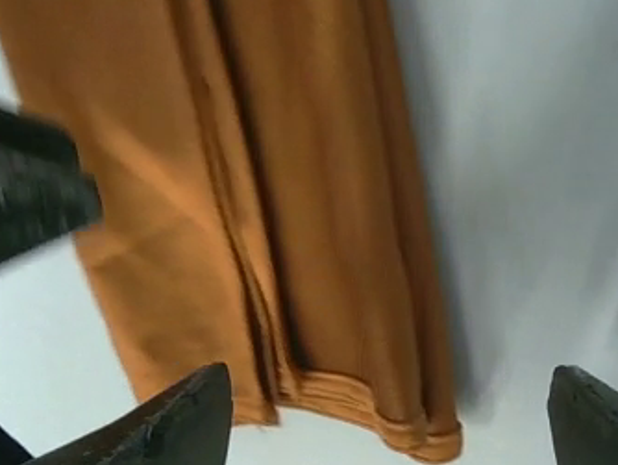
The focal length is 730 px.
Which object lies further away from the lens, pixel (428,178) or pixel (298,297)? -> Pixel (298,297)
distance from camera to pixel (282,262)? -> 22.1 centimeters
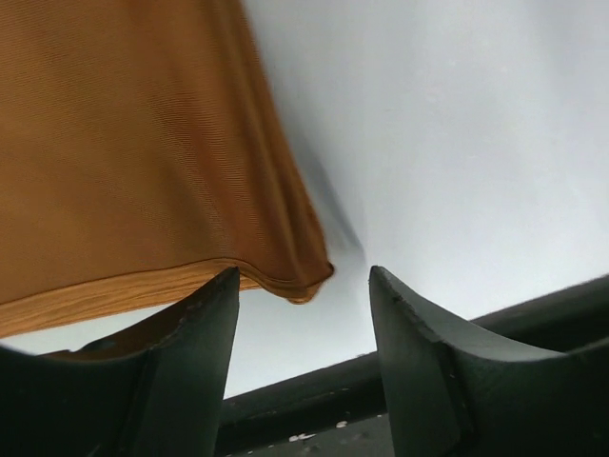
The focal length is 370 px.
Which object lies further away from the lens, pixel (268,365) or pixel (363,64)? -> Pixel (268,365)
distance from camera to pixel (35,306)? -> 17.3 centimeters
